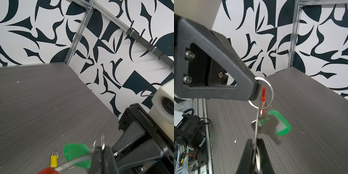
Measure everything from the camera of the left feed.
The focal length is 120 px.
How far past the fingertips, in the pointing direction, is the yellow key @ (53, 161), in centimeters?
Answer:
Roughly 19.2 centimeters.
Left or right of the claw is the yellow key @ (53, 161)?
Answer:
Left.
